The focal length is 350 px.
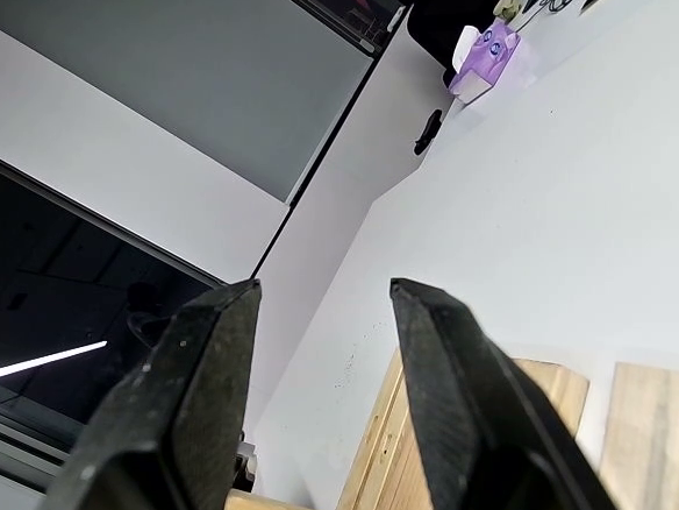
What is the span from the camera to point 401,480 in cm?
30.4

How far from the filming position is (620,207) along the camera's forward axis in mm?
287

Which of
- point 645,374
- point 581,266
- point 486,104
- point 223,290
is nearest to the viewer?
point 223,290

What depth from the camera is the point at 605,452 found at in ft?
0.658

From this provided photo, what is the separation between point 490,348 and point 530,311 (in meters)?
0.287

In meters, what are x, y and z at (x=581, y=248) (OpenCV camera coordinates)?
(0.205, -0.005, 0.300)

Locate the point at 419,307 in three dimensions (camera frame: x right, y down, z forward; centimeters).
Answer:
(1.8, 1.2, 7.8)

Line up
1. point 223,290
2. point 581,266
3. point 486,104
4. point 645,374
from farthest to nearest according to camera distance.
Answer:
point 486,104 → point 581,266 → point 645,374 → point 223,290

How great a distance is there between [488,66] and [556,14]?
126 mm

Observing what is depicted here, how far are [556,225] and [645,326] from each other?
0.469ft

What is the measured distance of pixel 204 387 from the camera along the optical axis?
2.43 inches

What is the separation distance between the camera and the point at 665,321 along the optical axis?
0.211 metres

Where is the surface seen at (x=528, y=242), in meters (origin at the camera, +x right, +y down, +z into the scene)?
(0.193, -0.012, 0.363)

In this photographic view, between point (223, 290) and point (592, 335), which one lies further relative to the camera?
point (592, 335)

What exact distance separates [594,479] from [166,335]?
0.072 meters

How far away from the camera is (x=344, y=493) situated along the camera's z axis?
15.26 inches

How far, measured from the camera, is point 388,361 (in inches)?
19.59

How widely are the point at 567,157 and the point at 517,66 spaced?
38.8 centimetres

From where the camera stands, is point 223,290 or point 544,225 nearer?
point 223,290

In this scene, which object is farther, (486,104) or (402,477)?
(486,104)

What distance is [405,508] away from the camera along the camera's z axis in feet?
0.928

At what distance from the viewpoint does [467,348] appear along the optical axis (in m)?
0.064

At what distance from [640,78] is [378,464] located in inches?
17.96
